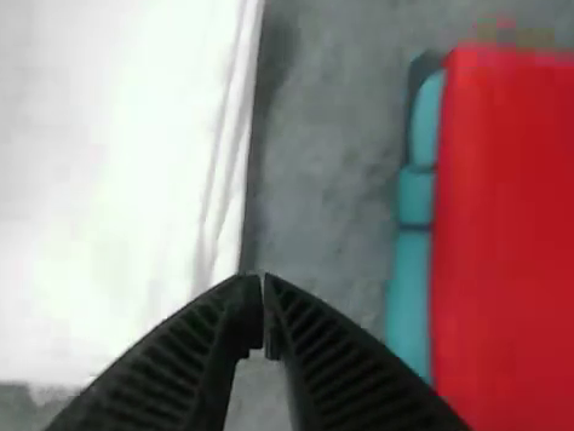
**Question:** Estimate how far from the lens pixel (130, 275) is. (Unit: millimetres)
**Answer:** 194

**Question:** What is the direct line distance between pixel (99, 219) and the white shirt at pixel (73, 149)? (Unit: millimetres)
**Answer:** 25

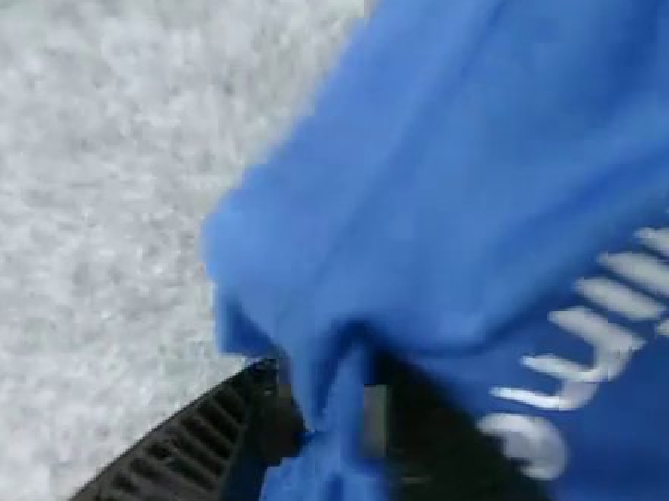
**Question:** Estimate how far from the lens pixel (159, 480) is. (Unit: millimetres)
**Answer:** 93

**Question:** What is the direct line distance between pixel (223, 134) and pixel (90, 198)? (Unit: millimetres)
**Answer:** 24

